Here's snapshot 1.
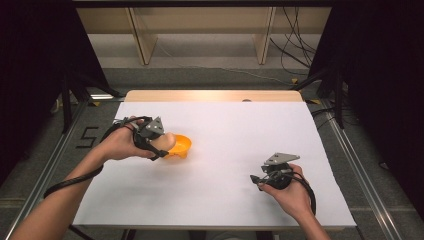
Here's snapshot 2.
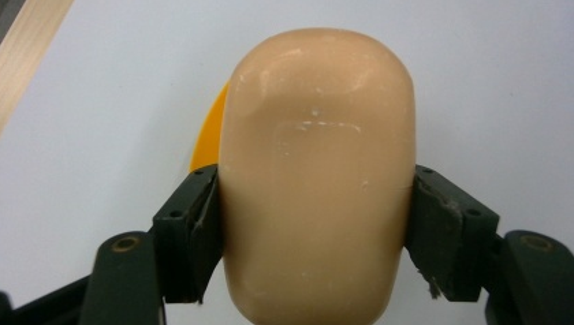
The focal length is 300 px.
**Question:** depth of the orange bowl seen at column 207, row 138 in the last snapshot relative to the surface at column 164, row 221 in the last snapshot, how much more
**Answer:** 9.6 cm

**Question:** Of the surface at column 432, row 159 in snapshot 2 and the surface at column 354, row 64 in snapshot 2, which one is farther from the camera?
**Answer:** the surface at column 432, row 159 in snapshot 2

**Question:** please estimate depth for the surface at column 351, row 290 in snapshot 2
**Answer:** 8.4 cm

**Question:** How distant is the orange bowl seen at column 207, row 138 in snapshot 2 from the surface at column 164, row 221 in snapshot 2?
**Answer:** 10.1 cm

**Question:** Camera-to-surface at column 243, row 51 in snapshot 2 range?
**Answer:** 23.4 cm

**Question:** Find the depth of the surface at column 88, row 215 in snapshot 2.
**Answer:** 23.0 cm

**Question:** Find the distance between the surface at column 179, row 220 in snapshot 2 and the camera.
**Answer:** 6.7 cm

